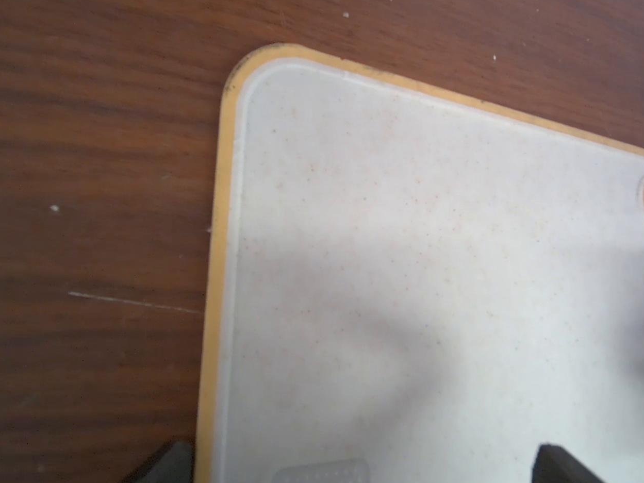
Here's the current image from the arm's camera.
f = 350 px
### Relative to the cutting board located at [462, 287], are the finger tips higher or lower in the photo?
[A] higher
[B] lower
B

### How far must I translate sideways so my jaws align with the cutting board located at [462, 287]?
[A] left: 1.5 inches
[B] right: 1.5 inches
B

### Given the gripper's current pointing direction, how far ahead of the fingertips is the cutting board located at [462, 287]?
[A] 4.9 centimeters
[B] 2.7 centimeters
A

